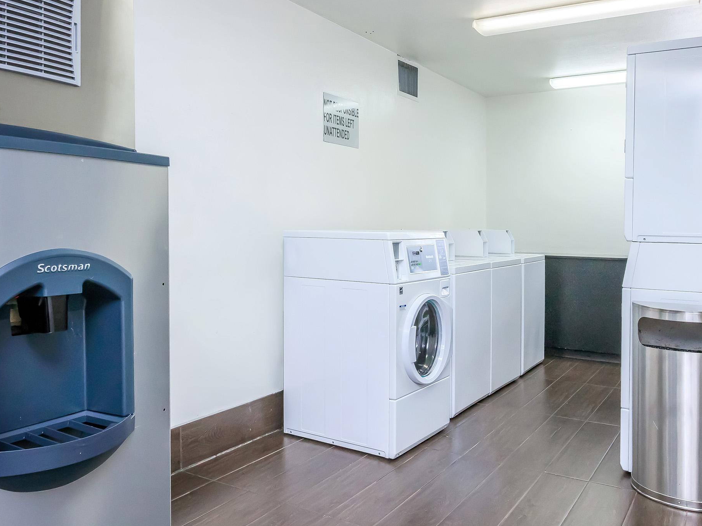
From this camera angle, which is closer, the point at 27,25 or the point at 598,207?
the point at 27,25

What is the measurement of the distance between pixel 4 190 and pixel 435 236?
7.82ft

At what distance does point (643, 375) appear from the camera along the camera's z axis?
263 cm

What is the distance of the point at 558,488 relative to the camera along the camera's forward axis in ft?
8.87

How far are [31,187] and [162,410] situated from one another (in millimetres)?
756

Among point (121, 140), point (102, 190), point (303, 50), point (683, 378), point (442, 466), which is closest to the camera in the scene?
point (102, 190)

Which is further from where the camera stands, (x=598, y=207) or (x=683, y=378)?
(x=598, y=207)

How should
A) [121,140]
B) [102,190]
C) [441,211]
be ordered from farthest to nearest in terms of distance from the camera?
1. [441,211]
2. [121,140]
3. [102,190]

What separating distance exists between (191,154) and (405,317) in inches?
50.5

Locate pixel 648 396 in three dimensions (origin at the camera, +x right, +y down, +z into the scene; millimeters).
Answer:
(1238, 558, 2598)

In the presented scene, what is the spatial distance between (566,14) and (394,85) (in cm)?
130

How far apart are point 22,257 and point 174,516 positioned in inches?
53.7

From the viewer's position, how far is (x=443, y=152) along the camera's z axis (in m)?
5.44

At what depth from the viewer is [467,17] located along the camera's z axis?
3826mm

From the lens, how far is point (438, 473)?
9.34ft

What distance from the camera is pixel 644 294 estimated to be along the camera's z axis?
2.82m

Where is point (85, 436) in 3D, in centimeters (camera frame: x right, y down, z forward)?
(-69, 45, 159)

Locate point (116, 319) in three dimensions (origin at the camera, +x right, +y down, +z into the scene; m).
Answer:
(-0.65, 0.16, 1.68)

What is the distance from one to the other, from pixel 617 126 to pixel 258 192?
3.91 meters

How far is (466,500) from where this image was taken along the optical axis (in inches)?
101

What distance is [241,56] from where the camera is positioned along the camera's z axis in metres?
3.15

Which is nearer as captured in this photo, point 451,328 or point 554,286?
point 451,328

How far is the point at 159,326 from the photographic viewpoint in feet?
5.98
